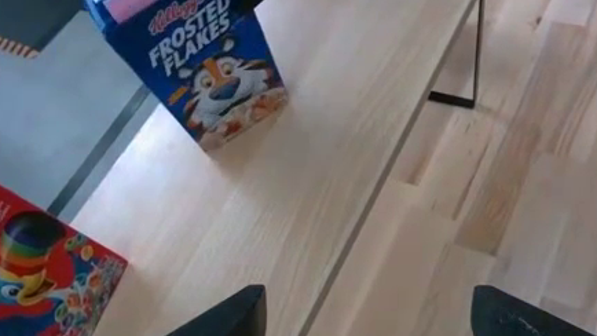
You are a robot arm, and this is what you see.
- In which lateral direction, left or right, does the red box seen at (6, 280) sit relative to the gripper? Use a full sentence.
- Compared with the jaws, the red box seen at (6, 280) is off to the left.
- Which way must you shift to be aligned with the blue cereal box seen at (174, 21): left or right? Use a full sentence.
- Aligning the TCP with the blue cereal box seen at (174, 21) requires a shift to the left.
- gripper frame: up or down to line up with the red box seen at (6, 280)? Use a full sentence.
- In the gripper's own frame, pointing straight at the red box seen at (6, 280) requires the gripper to move down.
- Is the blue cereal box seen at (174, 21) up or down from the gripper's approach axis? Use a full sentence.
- In the gripper frame, the vertical direction toward the blue cereal box seen at (174, 21) is up.
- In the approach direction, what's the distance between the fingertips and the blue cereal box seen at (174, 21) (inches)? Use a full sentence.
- Measured along the approach axis, the fingertips are short of the blue cereal box seen at (174, 21) by 6.3 in.
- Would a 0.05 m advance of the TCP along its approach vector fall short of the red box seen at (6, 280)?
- Yes.
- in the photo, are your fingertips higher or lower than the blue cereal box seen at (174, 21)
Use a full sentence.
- In the photo, the fingertips appear lower than the blue cereal box seen at (174, 21).
